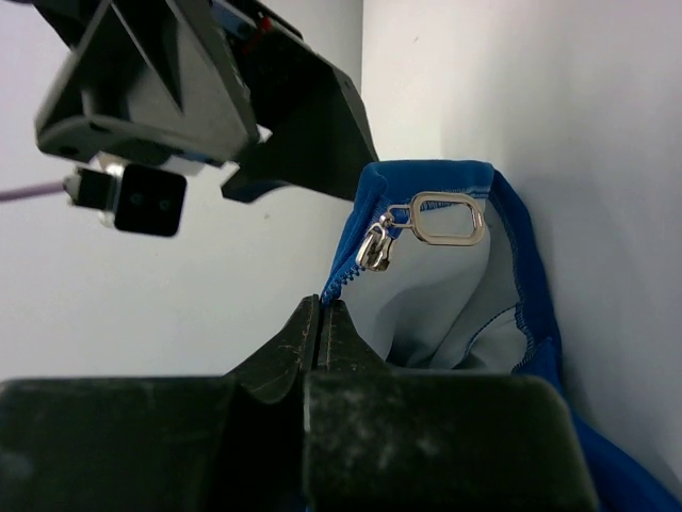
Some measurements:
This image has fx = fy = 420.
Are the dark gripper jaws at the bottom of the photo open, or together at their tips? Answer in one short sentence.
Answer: Their tips are together.
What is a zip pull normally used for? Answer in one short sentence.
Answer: It is held and pulled to open or close a zip.
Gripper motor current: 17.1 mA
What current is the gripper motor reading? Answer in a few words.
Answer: 17.1 mA
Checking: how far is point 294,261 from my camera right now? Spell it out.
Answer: Sixty-eight centimetres
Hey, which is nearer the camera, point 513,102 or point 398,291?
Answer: Point 398,291
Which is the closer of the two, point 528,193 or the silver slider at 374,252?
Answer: The silver slider at 374,252
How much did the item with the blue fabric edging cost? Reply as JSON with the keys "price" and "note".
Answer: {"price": null, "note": "The photo doesn't show what it cost, so I can't tell."}
